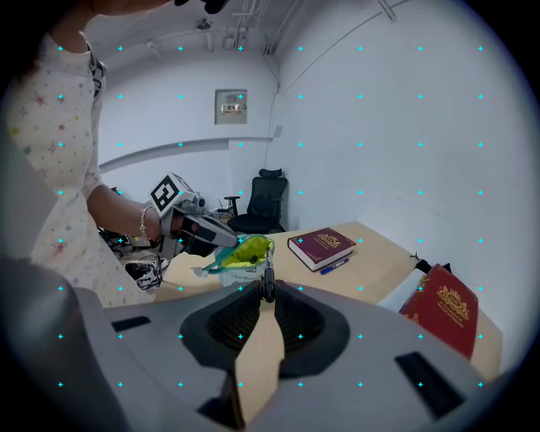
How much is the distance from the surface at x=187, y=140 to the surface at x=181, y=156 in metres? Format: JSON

{"estimate_m": 0.258}

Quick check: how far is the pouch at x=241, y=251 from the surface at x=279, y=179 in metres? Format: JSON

{"estimate_m": 1.520}

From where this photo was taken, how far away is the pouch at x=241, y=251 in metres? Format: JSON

{"estimate_m": 0.242}

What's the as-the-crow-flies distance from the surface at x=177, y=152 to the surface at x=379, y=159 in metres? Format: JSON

{"estimate_m": 2.252}

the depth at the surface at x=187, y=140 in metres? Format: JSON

{"estimate_m": 1.407}

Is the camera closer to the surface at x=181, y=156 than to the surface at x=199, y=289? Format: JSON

{"estimate": false}

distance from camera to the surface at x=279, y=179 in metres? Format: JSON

{"estimate_m": 1.634}

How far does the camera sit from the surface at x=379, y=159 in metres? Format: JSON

{"estimate_m": 0.515}

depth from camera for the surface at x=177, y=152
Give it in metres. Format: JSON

{"estimate_m": 1.504}

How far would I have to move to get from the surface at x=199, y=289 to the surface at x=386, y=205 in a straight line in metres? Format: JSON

{"estimate_m": 0.874}

